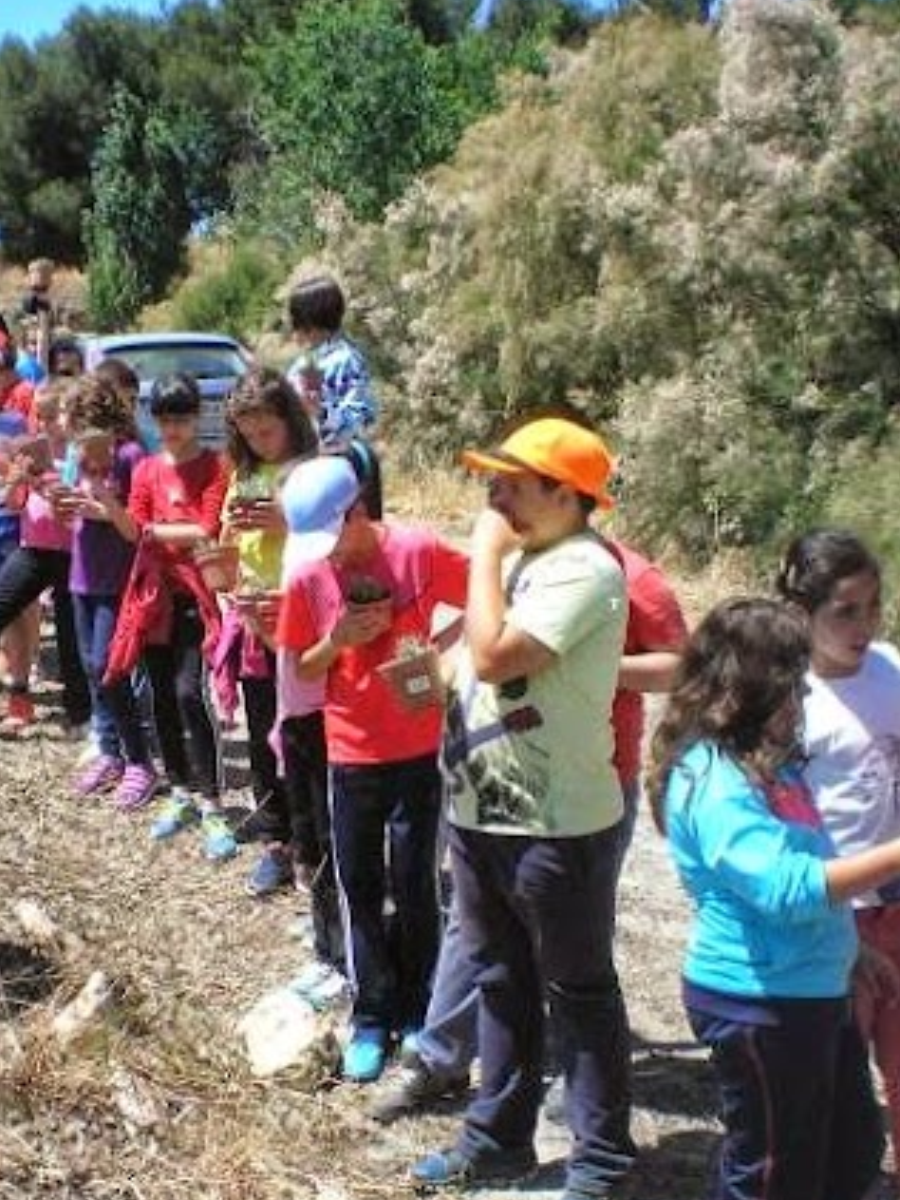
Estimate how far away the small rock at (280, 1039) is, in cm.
421.1
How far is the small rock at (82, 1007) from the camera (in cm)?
386.3
